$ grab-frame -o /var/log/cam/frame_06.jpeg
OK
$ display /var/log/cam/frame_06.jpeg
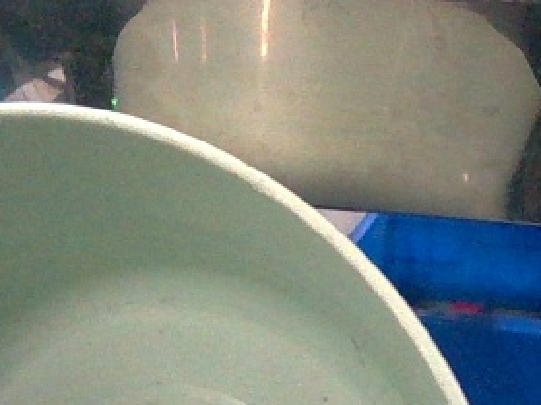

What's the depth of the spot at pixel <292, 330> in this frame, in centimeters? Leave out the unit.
10.9
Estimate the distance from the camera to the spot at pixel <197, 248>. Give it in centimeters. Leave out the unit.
10.8
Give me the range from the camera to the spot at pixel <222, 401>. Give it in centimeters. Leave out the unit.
11.7
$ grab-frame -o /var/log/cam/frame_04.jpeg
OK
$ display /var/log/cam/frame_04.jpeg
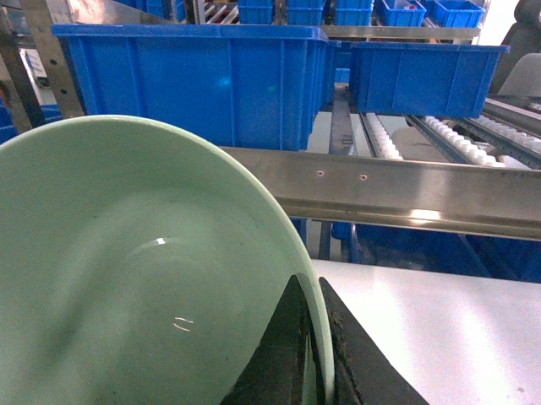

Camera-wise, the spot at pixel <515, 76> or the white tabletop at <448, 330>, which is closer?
white tabletop at <448, 330>
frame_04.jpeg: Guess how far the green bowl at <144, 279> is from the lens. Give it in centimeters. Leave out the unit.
12.3
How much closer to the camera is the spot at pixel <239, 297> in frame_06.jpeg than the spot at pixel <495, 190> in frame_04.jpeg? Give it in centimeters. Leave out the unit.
34.3
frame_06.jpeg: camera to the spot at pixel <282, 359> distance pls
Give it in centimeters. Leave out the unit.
11.1
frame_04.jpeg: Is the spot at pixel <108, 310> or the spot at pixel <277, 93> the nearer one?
spot at pixel <108, 310>
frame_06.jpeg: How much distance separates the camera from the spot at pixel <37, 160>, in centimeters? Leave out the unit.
10.3
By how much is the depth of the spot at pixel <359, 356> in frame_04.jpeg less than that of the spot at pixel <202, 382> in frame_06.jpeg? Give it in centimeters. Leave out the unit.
5.1
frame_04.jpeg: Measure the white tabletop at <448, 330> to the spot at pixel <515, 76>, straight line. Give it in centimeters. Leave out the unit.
152.2
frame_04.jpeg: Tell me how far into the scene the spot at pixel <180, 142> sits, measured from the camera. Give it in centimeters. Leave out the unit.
7.4
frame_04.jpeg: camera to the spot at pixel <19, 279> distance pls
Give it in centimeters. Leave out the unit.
11.0
